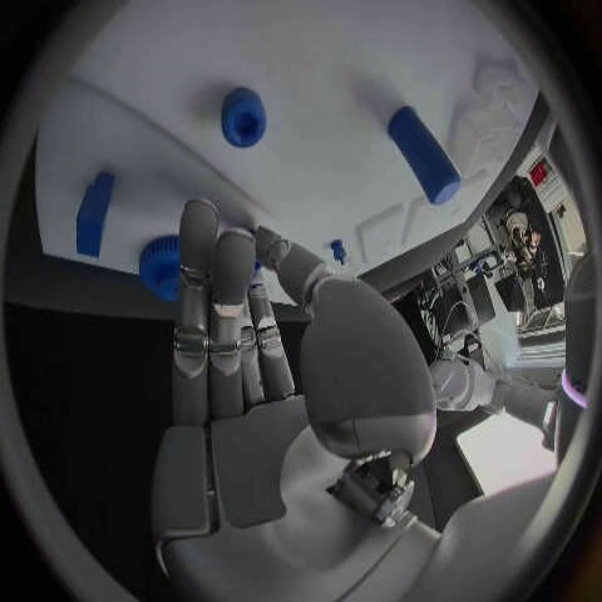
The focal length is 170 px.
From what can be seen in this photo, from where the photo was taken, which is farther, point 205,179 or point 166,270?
point 166,270

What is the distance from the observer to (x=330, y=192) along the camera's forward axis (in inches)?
4.06

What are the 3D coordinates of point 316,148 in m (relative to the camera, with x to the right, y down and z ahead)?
(0.010, -0.059, 0.069)

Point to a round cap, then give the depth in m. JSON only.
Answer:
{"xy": [243, 117], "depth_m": 0.035}

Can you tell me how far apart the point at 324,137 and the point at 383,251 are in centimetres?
19.2

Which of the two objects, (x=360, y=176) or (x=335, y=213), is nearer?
(x=360, y=176)

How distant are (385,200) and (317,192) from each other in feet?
0.238

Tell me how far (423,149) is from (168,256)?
142mm

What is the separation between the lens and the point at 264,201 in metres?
0.089

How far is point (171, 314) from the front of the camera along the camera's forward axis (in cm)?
20.2

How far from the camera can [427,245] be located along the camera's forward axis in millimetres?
276

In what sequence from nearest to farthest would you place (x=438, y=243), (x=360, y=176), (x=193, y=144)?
(x=193, y=144) → (x=360, y=176) → (x=438, y=243)

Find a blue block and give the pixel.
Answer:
(94, 212)

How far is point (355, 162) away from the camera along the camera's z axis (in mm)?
81

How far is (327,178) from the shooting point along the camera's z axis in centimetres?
9.0

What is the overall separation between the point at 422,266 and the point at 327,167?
21.86 inches

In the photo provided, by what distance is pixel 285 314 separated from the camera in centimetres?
42.2

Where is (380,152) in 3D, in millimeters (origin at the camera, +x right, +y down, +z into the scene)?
(48, -67, 75)

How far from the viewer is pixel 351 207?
12.6cm

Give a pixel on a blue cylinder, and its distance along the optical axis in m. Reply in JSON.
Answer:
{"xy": [424, 154], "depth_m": 0.044}
